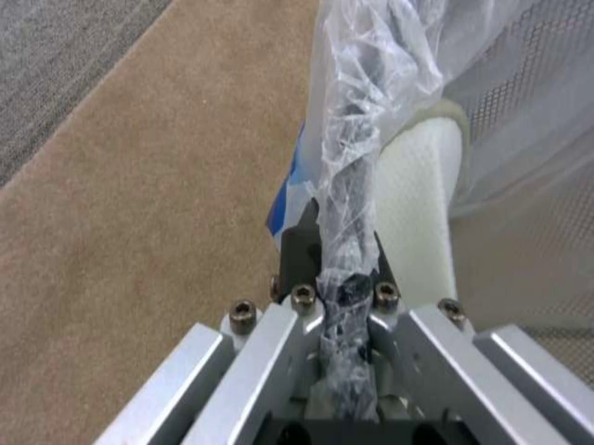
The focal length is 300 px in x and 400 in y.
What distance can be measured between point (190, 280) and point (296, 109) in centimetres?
29.1

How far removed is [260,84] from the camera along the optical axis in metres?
0.54

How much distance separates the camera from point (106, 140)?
433 millimetres

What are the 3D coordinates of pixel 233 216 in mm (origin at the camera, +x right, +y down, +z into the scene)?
(-95, -10, 447)

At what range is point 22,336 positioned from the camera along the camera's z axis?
334 mm

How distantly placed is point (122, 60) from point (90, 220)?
21.7 cm

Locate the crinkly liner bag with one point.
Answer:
[371, 81]

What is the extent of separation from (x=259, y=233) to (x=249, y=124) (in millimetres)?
151

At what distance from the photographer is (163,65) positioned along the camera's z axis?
19.75 inches

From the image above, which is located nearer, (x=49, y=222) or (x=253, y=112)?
(x=49, y=222)

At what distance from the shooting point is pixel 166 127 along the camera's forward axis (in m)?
0.47

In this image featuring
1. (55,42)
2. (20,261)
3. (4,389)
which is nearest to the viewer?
(4,389)

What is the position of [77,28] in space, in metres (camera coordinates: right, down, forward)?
(-0.363, -0.242, 0.486)

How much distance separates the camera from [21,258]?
358mm

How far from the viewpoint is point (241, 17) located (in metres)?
0.58

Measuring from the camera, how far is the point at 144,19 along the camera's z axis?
52.6 centimetres

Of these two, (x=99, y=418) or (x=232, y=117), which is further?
(x=232, y=117)

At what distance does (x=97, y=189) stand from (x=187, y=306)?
17.7 cm
